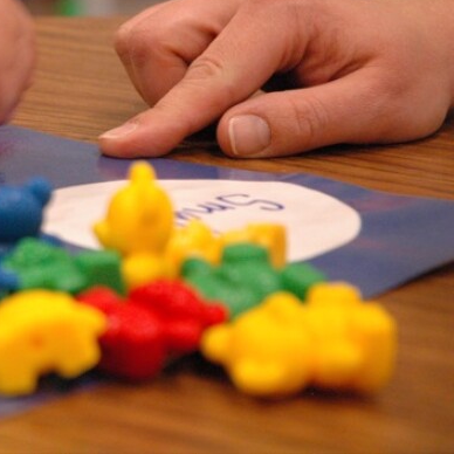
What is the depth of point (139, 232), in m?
0.646
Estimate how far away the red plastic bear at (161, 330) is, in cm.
61.1
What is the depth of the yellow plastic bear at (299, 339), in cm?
60.1
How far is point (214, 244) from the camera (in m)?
0.664
